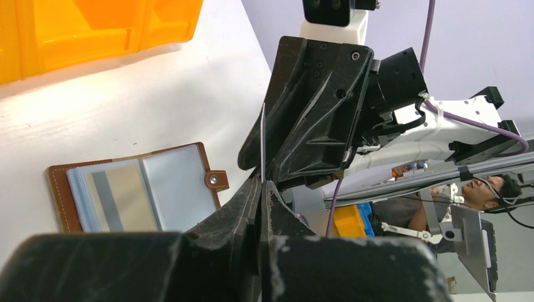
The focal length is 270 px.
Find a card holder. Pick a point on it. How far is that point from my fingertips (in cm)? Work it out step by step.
Where the fingertips would meet: at (262, 184), depth ≈ 14.9 cm
Card holder: at (165, 177), depth ≈ 29.1 cm
Forward = object depth − fingertip depth = 29.1 − 14.9 = 14.2 cm
Right of the fingertips ≈ -10.7 cm
Down from the fingertips ≈ 0.9 cm
Distance = √(forward² + right² + down²) = √(14.2² + (-10.7)² + 0.9²) = 17.8 cm
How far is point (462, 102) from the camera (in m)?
0.397
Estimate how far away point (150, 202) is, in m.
0.278
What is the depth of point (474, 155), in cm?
43.7
